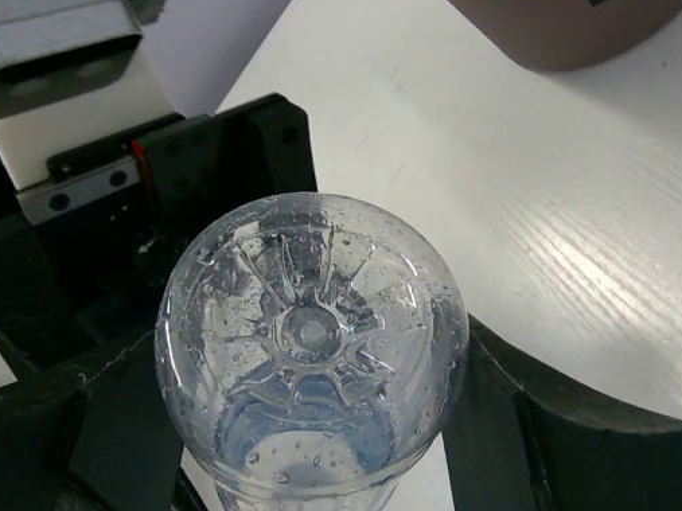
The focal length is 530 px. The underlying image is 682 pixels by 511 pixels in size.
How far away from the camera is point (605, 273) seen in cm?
31.4

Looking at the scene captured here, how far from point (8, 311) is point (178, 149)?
71 mm

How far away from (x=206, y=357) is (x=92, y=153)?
0.324 ft

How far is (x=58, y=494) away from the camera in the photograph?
0.237 feet

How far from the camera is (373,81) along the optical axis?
522 mm

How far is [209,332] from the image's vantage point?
10.5 centimetres

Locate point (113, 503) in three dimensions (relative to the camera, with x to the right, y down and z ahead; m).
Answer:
(-0.038, 0.042, 0.089)

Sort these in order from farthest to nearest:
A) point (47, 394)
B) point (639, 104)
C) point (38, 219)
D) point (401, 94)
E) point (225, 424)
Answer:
point (401, 94) → point (639, 104) → point (38, 219) → point (225, 424) → point (47, 394)

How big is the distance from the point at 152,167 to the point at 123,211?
0.019 meters

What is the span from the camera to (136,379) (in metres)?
0.098

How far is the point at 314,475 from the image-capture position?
0.323 ft

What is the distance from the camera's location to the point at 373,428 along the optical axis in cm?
10.0

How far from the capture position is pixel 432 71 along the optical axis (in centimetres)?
46.7

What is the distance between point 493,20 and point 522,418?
12.97 inches

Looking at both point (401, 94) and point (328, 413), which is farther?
point (401, 94)

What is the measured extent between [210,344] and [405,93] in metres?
0.424

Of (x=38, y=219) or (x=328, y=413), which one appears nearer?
(x=328, y=413)

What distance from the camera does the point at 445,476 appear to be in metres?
0.347

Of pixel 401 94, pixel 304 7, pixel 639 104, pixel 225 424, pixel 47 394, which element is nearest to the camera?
pixel 47 394

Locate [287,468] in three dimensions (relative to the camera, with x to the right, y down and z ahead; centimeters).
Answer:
(-1.0, 3.9, 9.8)

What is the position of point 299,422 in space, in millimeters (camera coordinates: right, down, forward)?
(-8, 31, 99)

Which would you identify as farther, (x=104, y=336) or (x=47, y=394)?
(x=104, y=336)
